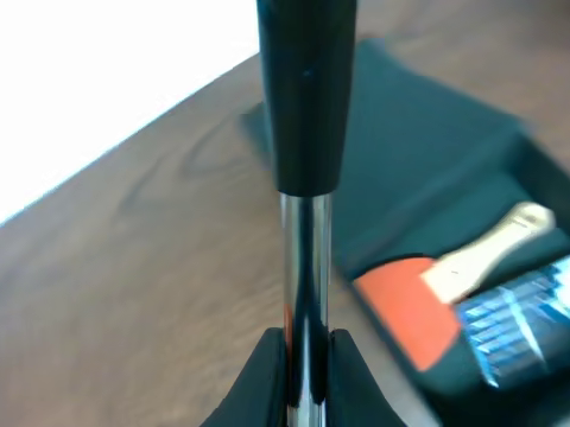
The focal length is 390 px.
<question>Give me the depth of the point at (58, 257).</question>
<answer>Looking through the camera, the point at (58, 257) is about 19.6 inches away.</answer>
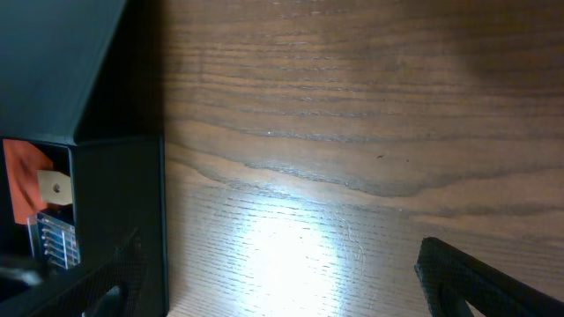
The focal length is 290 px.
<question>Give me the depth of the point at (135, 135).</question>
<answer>Looking through the camera, the point at (135, 135) is about 9.0 inches away.</answer>
